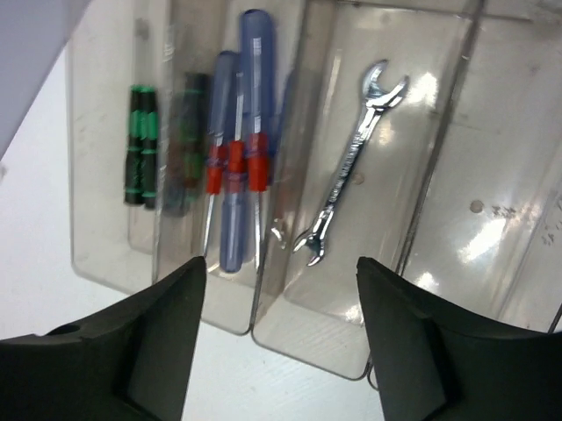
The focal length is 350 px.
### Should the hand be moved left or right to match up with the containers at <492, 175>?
right

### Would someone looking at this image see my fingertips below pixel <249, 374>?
no

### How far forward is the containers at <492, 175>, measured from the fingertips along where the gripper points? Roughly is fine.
0.08 metres

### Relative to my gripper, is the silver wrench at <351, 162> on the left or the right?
right

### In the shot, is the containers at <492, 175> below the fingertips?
no

